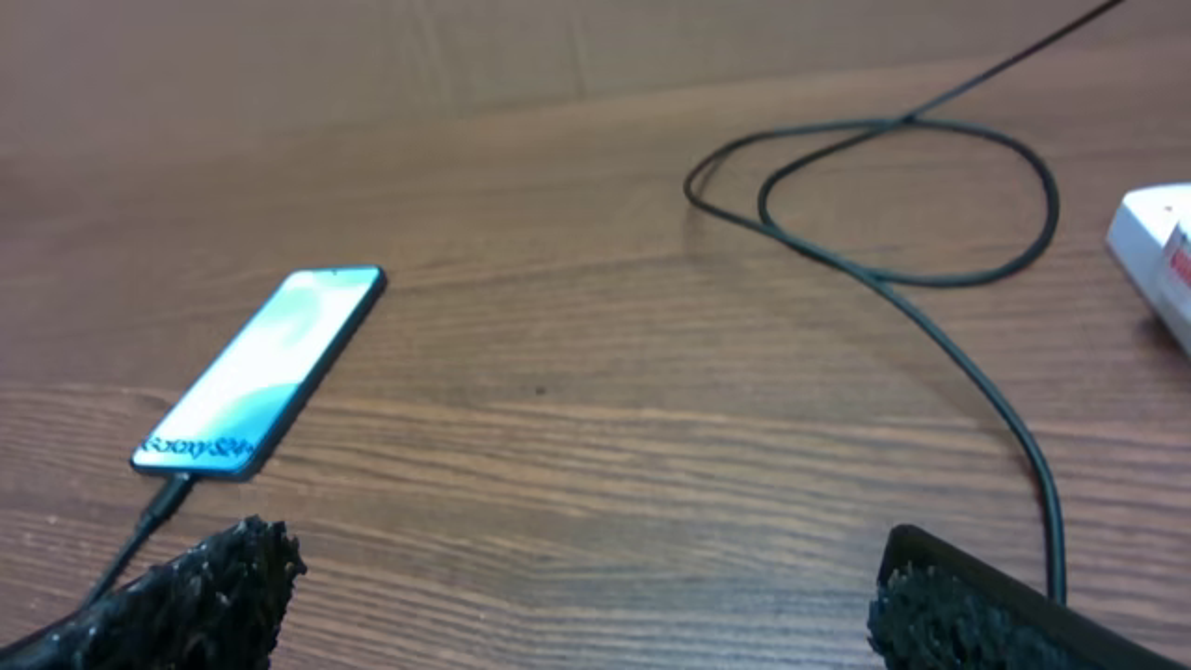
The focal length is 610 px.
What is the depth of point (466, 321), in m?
0.342
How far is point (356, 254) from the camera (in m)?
0.427
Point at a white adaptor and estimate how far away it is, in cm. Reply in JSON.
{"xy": [1150, 224], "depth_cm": 25.5}
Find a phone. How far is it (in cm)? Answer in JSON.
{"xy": [216, 436], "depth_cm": 29.9}
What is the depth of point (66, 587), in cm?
25.7
